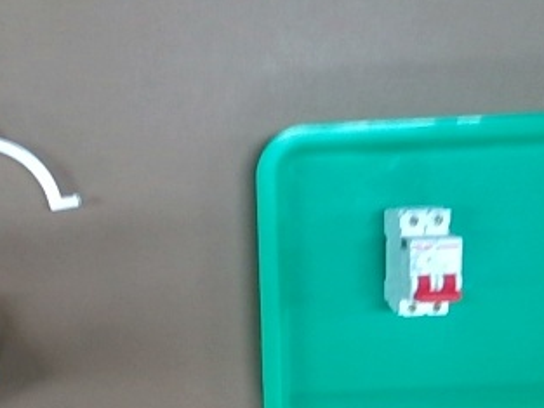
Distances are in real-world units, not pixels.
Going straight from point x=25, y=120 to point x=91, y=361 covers 19.7 centimetres.
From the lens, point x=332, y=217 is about 53.1 centimetres away.
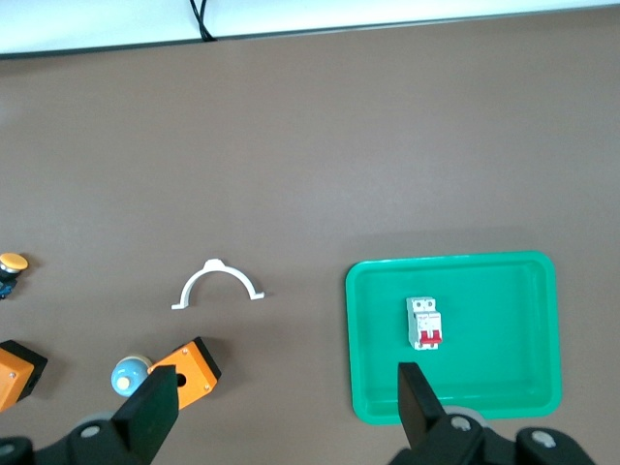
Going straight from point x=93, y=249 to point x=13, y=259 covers 12.3 centimetres.
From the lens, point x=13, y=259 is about 60.7 centimetres away.
